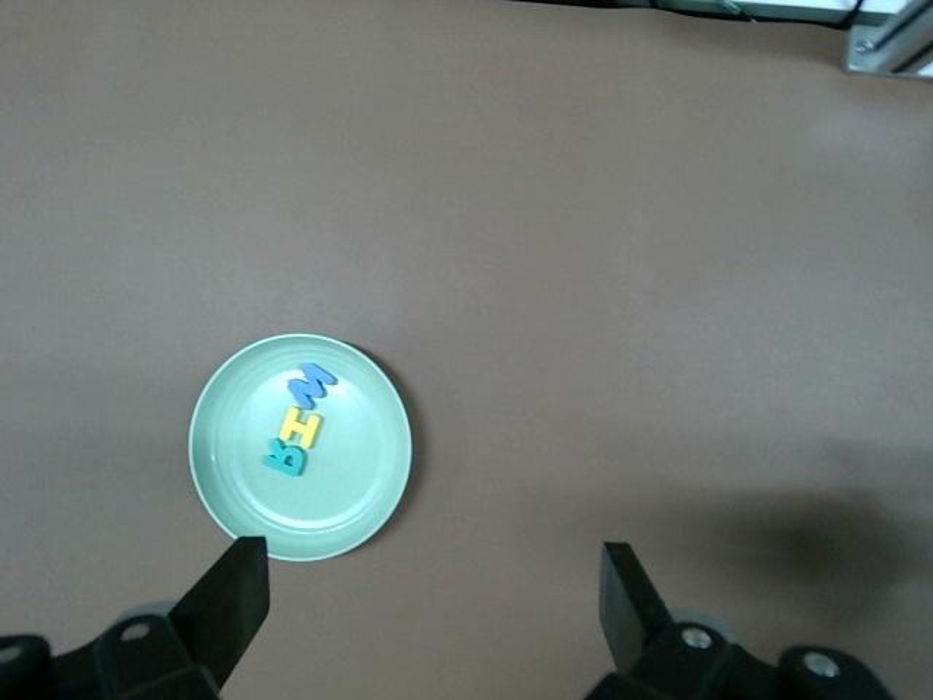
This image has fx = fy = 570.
### The mint green plate located at x=233, y=467: left or right of the hand? Tell me briefly.
Going by the photo, left.

### From the fingertips, how far forward (along the gripper axis) is the mint green plate located at x=233, y=467? Tell me briefly.
344 mm or so.

